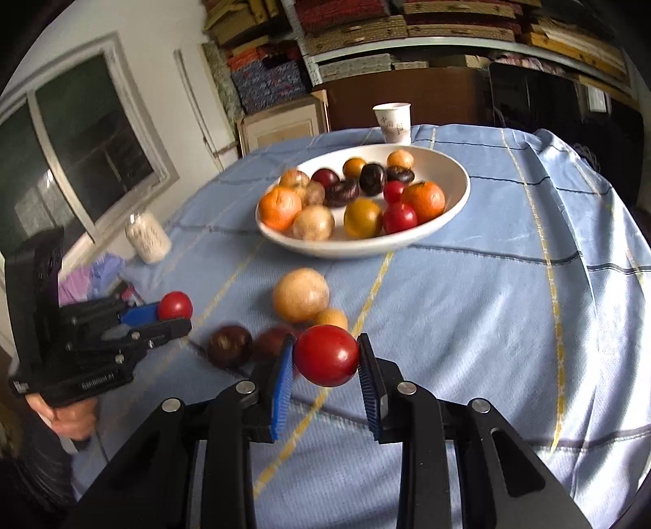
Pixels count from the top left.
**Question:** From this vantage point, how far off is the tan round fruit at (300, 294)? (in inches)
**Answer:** Approximately 7.4 inches.

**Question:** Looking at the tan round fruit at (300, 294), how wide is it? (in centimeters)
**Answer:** Approximately 4.6 centimeters.

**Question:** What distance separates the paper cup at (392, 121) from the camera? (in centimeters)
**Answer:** Approximately 39.3 centimeters.

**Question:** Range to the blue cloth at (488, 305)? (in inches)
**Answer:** Approximately 6.4 inches.

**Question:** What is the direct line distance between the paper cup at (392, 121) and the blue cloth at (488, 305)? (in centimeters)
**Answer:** Approximately 38.8 centimeters.

